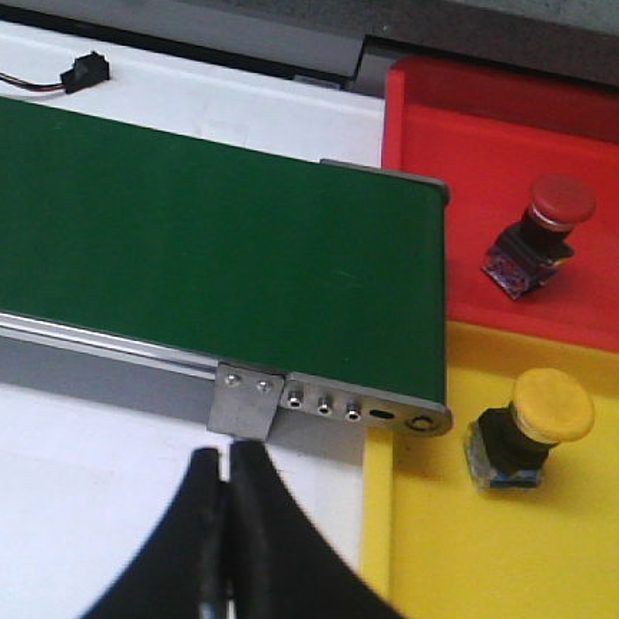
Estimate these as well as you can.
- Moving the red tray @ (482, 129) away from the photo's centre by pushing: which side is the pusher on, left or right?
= left
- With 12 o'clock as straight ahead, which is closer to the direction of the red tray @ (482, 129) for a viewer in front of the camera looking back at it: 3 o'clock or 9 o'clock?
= 9 o'clock
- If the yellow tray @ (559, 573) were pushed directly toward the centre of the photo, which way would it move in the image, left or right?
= left
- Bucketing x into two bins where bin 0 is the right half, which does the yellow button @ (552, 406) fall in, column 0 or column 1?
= column 0
